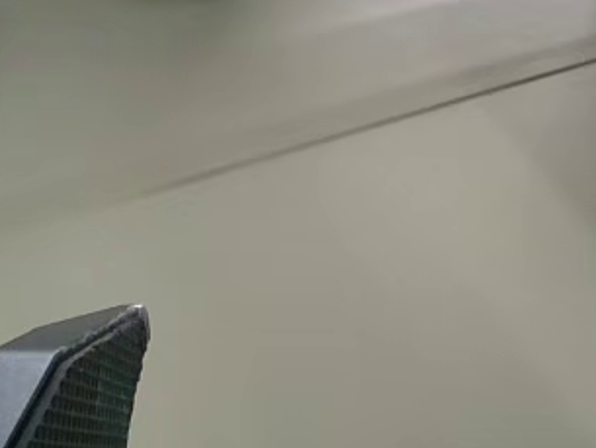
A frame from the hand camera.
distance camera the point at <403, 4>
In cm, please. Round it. Roughly 35 cm from the viewpoint.
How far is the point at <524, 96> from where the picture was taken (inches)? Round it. Approximately 12 in.
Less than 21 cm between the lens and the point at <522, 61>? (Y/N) N
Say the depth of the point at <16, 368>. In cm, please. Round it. Maybe 7 cm.
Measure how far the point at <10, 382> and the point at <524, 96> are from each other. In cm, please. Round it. ~27 cm
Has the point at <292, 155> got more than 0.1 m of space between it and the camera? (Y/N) Y
